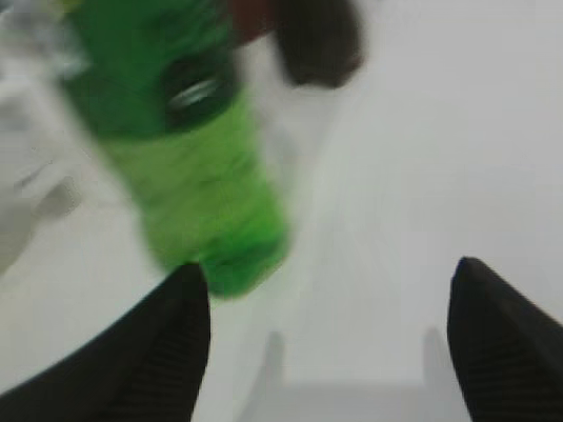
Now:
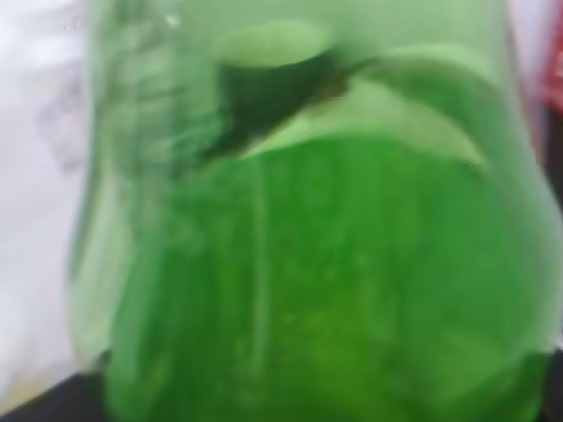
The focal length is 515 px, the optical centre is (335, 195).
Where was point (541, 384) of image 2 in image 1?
on the gripper
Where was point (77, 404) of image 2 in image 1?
on the gripper
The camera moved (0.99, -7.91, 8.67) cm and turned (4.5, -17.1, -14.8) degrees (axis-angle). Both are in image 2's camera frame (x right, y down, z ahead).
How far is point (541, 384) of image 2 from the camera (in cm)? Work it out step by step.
Match in image 1: it moves with the camera, so can't triangulate
Depth ≈ 7.2 cm
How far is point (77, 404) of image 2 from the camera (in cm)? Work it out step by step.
Match in image 1: it moves with the camera, so can't triangulate
Depth ≈ 6.9 cm
